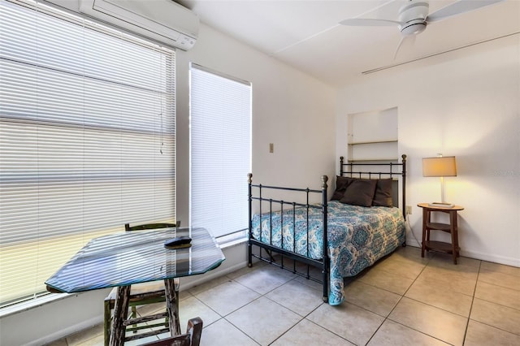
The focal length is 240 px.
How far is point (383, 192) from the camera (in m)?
3.289
